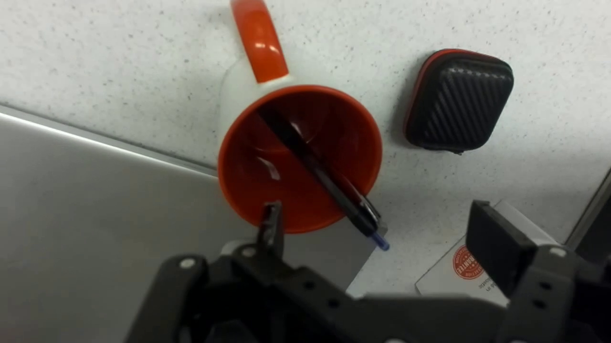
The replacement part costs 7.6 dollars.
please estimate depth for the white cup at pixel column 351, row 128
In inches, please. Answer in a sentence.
The camera sees the white cup at pixel column 351, row 128 at a depth of 7.7 inches.
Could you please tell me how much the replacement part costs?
7.6 dollars
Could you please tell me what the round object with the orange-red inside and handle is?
It is a mug.
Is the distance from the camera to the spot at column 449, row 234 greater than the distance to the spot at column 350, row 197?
Yes
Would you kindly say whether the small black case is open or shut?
It is shut.
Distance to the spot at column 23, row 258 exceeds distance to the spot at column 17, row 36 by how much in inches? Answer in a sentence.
Behind the spot at column 17, row 36, at a greater camera distance, sits the spot at column 23, row 258, by 2.0 inches.
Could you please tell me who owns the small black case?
Sorry, the photo can't show that.
